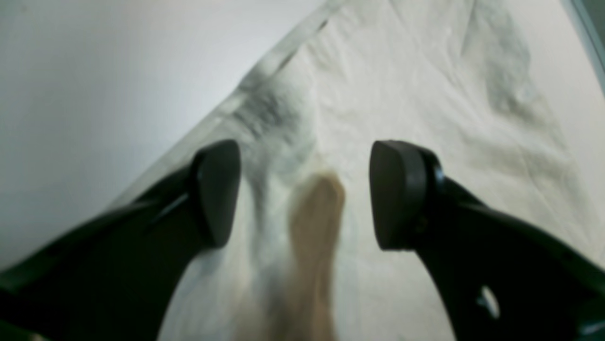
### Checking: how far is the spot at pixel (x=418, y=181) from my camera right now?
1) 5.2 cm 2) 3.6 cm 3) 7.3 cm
3)

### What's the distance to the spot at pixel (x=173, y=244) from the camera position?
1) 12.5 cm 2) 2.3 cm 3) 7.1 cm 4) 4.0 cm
3)

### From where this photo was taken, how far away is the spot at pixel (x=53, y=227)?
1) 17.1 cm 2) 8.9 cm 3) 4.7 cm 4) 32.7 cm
2)

